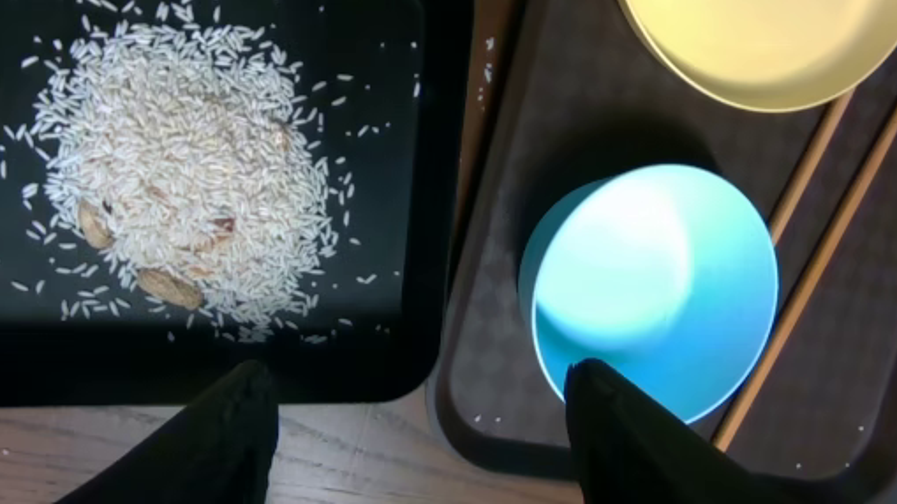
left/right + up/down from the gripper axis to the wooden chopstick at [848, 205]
Move 24.2 cm right and 7.6 cm down.
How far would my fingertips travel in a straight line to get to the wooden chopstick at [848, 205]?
Around 33.0 cm to the wooden chopstick at [848, 205].
